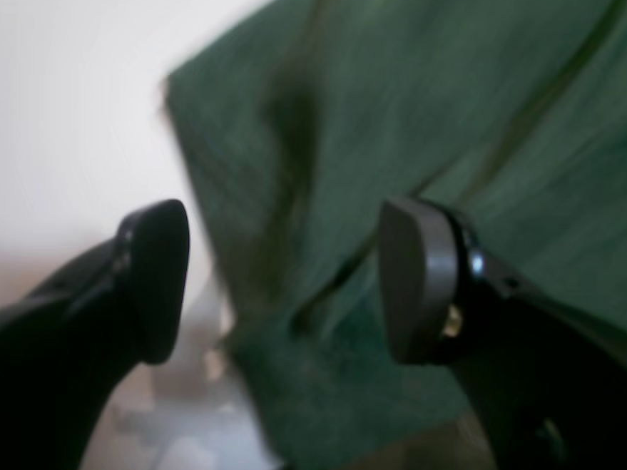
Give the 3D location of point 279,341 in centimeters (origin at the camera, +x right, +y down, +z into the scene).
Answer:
(-1.9, 5.8, 20.8)

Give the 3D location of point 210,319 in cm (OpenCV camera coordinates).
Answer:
(-5.7, 4.7, 21.0)

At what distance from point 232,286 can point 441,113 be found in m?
0.137

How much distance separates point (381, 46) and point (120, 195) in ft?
0.504

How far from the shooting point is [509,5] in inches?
7.22

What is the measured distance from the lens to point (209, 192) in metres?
0.201

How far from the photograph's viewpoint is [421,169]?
7.60 inches

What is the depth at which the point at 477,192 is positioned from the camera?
0.629ft

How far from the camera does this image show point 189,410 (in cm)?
21.9

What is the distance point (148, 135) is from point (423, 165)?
0.141 meters

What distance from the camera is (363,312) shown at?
203 millimetres

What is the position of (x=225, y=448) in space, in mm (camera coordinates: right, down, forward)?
(-52, 125, 220)

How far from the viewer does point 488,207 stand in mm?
192

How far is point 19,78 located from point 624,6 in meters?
0.299

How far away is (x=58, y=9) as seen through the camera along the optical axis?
0.642 ft

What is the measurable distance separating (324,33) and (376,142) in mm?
57

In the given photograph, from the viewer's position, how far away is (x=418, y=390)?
207mm

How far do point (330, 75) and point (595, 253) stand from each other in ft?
0.510
